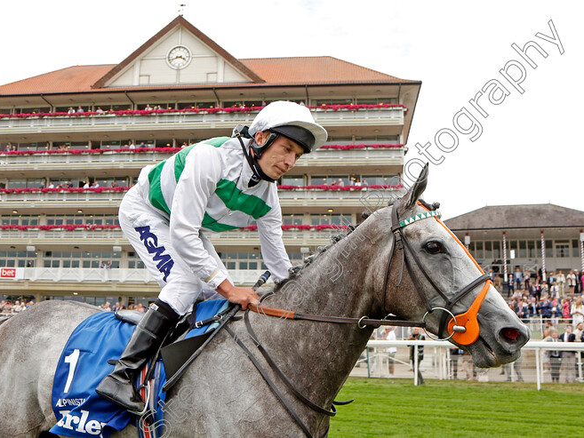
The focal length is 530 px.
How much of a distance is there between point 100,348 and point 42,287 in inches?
1394

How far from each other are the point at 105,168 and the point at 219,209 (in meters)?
36.5

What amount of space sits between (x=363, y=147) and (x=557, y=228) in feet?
50.4

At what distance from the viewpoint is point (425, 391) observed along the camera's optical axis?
1071 centimetres

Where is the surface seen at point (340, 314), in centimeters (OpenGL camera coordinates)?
(25, -48, -268)

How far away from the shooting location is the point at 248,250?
35567mm

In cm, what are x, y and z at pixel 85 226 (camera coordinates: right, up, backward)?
(-1412, -55, -3559)

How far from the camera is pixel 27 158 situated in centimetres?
3767

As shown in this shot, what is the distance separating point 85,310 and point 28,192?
3811 centimetres

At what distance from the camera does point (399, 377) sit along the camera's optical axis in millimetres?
12848

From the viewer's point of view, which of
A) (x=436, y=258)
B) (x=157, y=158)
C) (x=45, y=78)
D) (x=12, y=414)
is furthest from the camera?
(x=45, y=78)

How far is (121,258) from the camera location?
3649cm

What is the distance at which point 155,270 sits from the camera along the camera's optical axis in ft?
10.4

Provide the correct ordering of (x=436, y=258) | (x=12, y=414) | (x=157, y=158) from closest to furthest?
(x=436, y=258) → (x=12, y=414) → (x=157, y=158)

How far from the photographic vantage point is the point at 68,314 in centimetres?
336

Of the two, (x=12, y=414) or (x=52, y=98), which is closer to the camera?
(x=12, y=414)

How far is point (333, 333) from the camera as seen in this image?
8.71 feet

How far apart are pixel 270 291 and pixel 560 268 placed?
42126mm

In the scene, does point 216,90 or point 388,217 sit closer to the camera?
point 388,217

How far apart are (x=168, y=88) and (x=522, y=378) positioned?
33022mm

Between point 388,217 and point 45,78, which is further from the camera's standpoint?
point 45,78

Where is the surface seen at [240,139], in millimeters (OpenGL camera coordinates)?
(-291, 445, -2958)

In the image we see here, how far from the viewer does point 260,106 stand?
38783 millimetres
